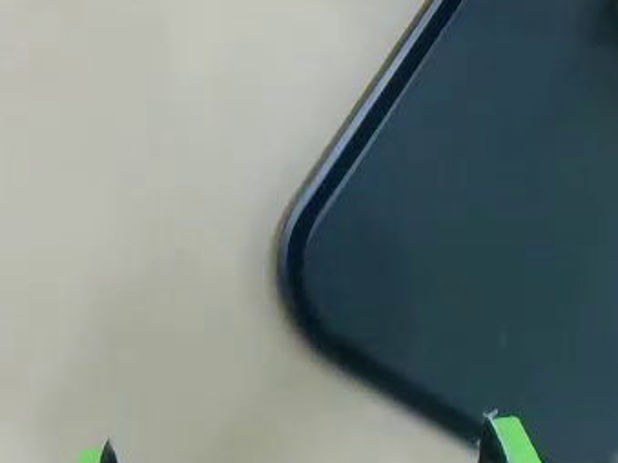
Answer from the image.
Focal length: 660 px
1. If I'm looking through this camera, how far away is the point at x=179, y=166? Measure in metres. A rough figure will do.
0.31 m.
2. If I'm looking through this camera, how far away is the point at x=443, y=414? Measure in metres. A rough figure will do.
0.34 m.
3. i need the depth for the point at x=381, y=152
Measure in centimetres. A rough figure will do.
32 cm.
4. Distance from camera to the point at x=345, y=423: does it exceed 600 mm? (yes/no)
No.
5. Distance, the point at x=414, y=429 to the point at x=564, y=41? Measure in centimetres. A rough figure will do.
22 cm.
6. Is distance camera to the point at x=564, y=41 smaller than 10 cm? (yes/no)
No.
